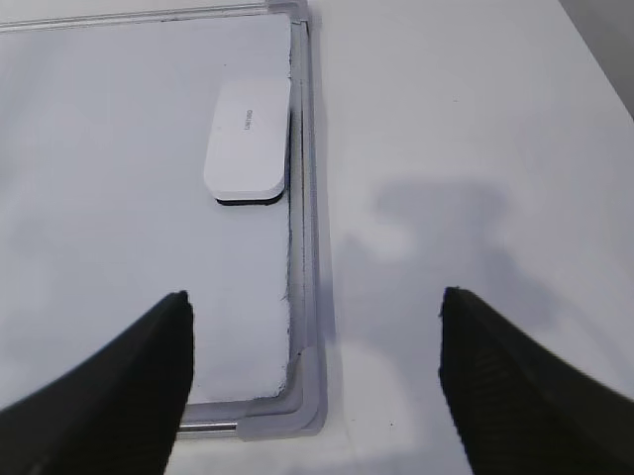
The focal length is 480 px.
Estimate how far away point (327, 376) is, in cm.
29.9
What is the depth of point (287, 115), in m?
0.40
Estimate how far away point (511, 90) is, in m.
0.45
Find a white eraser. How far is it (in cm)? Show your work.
Location: (245, 163)
Edge pixels: (210, 137), (286, 142)
Apparent size = sqrt((286 - 210)**2 + (142 - 137)**2) = 76 px
Actual size ~ 6.1 cm
Depth = focal length * actual size / apparent size = 480 * 6.1 / 76 = 38.5 cm
